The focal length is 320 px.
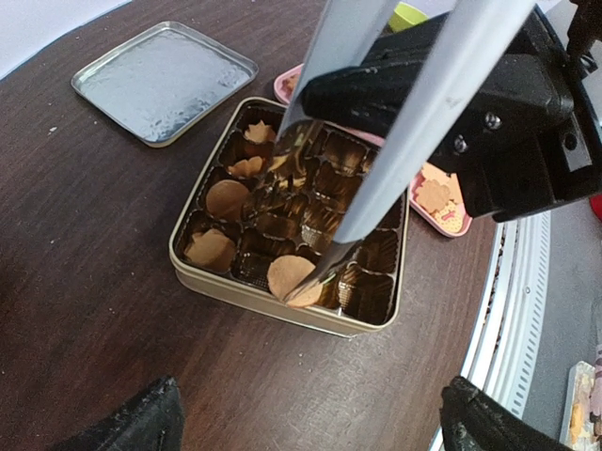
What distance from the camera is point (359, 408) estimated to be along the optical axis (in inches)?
10.02

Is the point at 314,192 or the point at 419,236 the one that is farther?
the point at 419,236

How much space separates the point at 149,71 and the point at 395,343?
0.426m

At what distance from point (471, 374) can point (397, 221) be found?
19.7 cm

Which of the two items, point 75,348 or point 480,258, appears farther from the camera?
point 480,258

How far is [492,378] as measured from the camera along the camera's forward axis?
0.996ft

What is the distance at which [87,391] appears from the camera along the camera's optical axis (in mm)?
193

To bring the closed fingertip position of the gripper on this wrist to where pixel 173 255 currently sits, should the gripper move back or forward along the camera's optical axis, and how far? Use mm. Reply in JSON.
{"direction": "forward", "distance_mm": 115}

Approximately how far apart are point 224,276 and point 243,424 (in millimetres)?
125

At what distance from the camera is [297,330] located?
26.9 centimetres

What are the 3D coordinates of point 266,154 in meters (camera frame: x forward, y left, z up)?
(0.283, 0.039, 0.074)

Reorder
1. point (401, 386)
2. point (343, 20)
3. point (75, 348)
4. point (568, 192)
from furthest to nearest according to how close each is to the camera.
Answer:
point (401, 386), point (75, 348), point (568, 192), point (343, 20)

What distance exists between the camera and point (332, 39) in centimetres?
6.8

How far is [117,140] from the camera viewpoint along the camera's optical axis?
286mm

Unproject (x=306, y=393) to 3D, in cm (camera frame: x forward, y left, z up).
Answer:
(24.8, 0.3, -13.4)

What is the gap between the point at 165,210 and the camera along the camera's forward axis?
275mm

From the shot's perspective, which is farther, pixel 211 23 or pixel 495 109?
pixel 211 23

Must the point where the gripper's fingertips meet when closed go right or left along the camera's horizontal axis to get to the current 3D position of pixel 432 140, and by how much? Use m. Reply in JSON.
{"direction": "right", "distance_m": 0.022}

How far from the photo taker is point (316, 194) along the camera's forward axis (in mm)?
293

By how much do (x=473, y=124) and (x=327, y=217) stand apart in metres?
0.193

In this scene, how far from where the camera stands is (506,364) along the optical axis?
1.032 feet

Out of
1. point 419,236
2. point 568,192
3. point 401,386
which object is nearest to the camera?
point 568,192

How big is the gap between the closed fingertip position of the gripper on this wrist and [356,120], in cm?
9.2

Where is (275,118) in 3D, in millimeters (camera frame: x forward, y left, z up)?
(302, 34, 116)

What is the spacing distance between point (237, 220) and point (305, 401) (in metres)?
0.165

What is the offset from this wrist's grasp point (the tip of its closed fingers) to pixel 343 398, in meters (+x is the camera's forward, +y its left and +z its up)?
(0.161, -0.030, -0.092)

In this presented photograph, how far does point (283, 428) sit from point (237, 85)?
37.6 cm
